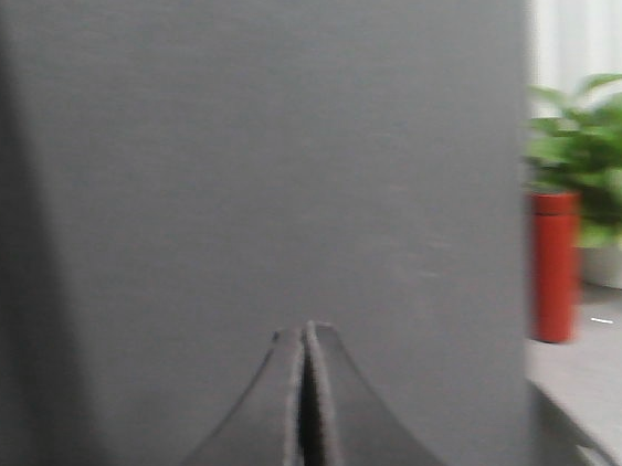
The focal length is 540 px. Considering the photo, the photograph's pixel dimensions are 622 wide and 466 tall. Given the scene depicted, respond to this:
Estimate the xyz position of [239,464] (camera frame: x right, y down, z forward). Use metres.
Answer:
(-0.009, 0.028, 0.067)

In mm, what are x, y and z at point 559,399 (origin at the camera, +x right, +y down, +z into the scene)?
(306, 204, 692)

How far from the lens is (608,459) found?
0.601 metres

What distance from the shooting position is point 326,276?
39.6 centimetres

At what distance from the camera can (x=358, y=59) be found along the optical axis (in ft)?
1.231

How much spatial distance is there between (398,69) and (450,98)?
5.9cm

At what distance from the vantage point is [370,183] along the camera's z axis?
406 mm

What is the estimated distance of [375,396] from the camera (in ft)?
0.282

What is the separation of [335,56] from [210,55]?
0.092 metres

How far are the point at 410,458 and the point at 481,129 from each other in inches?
16.52

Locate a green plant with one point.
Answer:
(600, 126)

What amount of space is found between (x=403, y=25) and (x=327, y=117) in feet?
0.302

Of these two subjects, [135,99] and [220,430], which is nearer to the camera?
[220,430]

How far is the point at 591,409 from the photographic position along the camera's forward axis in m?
0.674

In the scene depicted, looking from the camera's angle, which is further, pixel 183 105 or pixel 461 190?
pixel 461 190

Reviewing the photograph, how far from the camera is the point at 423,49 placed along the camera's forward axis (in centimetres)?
40.7

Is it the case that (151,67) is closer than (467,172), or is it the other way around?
(151,67)

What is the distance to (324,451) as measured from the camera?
0.074 m

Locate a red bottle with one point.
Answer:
(554, 264)
